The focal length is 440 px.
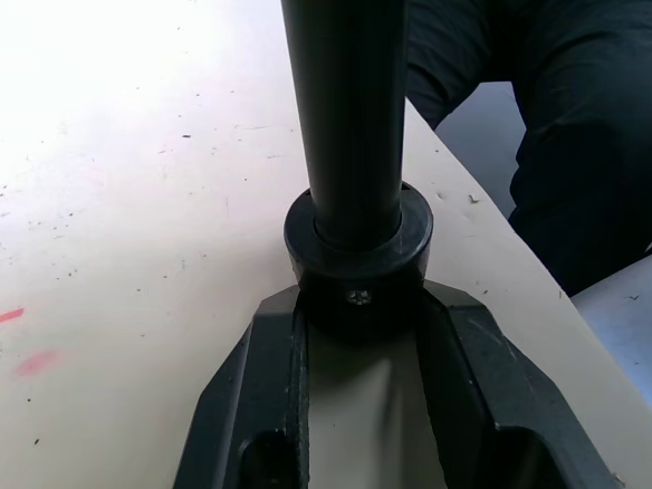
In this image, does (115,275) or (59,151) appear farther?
(59,151)

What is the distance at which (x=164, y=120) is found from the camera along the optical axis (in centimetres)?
14.9

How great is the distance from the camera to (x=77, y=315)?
10.3cm

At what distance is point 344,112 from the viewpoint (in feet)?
0.198

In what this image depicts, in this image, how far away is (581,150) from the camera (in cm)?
38.6

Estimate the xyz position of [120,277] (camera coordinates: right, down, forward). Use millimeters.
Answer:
(-52, 8, 109)

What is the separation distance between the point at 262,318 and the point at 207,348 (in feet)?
0.080

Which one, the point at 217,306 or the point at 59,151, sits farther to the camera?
the point at 59,151

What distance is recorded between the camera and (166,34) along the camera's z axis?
18.7 centimetres

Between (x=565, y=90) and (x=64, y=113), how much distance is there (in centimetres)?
42.6

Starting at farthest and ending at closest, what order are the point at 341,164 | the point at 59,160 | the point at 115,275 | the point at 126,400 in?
1. the point at 59,160
2. the point at 115,275
3. the point at 126,400
4. the point at 341,164

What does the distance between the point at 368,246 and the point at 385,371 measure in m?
0.031

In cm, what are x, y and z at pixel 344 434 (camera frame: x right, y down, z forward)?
(0.4, 3.7, 8.4)

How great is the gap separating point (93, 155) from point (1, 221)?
33 millimetres

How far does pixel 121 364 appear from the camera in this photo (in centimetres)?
9.4

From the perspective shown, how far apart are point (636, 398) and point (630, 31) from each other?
0.445 meters

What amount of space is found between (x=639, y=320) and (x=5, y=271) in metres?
0.260

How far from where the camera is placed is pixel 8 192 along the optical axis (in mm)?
132

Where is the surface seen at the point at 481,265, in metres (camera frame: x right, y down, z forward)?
(0.037, 0.005, 0.103)

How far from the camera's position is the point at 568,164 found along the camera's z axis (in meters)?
0.396

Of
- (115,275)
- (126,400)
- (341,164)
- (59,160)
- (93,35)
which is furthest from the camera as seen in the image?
(93,35)

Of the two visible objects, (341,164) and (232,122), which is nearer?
(341,164)

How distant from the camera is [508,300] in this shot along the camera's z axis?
0.097 meters
